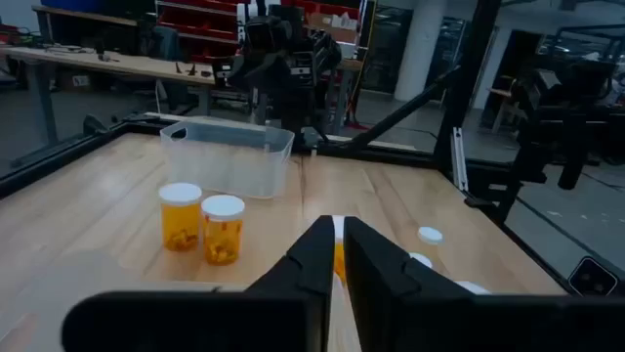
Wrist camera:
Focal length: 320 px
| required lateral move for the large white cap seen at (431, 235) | Right. |
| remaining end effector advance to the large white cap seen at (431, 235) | 303 mm. |
